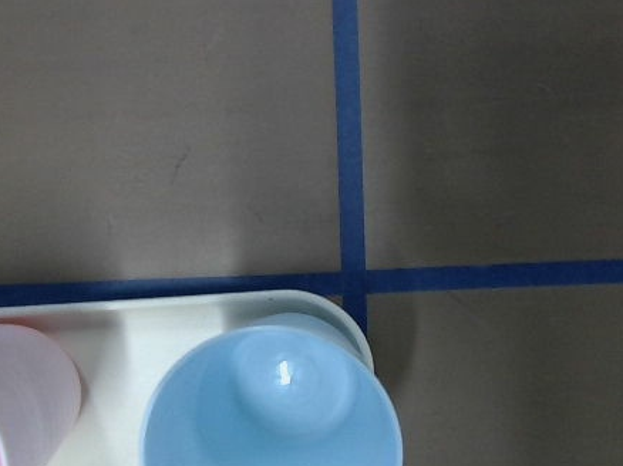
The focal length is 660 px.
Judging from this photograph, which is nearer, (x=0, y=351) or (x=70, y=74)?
(x=0, y=351)

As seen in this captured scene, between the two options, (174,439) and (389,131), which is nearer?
(174,439)

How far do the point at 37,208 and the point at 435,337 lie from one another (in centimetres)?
17.1

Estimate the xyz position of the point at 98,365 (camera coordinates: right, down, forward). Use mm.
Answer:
(-88, 55, 274)

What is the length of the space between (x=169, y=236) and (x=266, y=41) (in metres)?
0.087

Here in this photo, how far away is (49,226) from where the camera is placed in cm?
27.3

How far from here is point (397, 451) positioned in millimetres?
194

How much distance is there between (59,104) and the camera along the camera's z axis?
0.270m

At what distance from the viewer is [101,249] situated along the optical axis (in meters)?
0.273

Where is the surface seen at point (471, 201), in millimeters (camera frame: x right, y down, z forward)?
(65, -13, 265)

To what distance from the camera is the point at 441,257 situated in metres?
0.267

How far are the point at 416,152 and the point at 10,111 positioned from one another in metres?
0.163

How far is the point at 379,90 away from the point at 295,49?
3.7 cm

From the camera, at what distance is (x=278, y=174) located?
0.879 ft

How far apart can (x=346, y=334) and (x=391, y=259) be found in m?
0.036

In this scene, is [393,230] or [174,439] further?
[393,230]

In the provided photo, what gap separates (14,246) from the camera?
10.81 inches

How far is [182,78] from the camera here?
10.52 inches

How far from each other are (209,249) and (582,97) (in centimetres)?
16.1

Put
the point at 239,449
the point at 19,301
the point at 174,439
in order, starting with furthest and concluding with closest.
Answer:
the point at 19,301 → the point at 239,449 → the point at 174,439

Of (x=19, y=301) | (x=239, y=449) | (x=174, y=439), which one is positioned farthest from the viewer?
(x=19, y=301)

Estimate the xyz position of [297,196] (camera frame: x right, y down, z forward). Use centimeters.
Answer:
(-0.5, -1.5, 26.8)

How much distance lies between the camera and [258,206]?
0.269m
